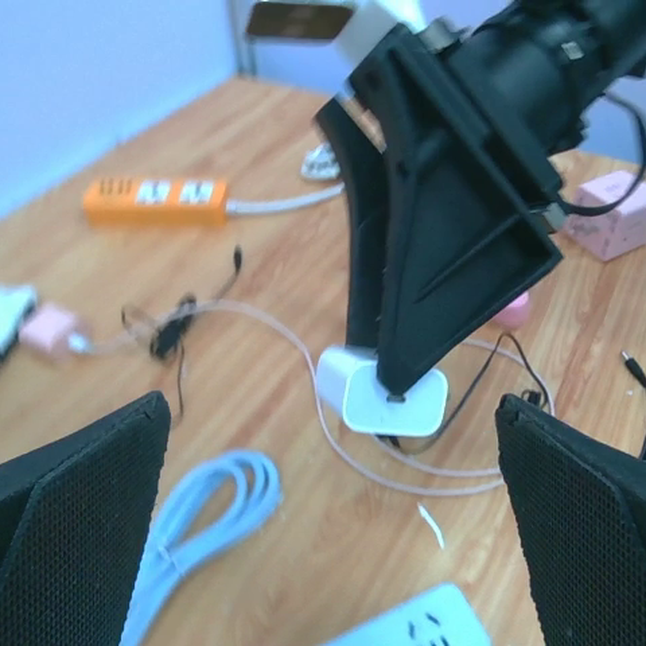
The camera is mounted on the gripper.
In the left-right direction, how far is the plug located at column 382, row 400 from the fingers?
0.02 m to the right

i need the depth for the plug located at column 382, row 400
0.22 m

